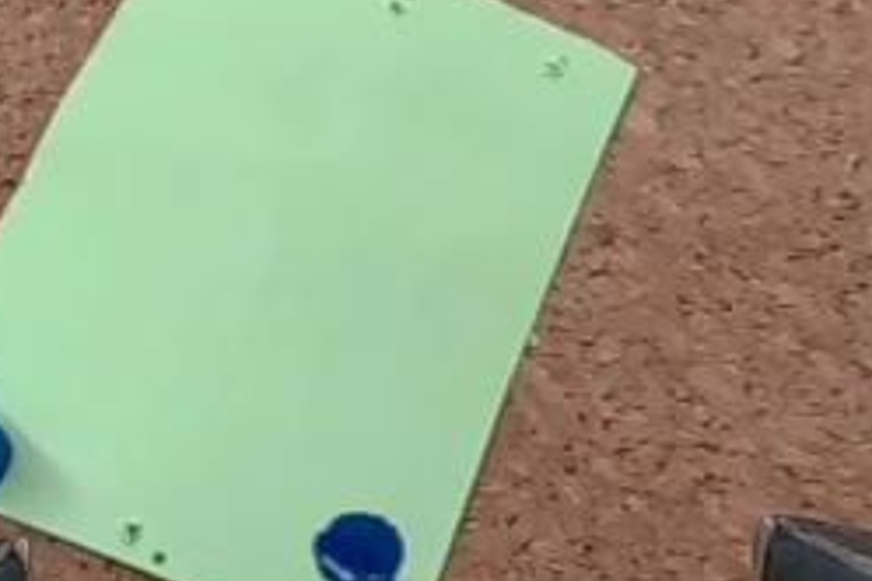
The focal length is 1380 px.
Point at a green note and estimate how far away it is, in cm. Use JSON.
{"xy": [267, 278], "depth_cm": 12.7}
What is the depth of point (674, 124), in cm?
14.1
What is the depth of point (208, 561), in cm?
11.1
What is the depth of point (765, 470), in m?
0.119
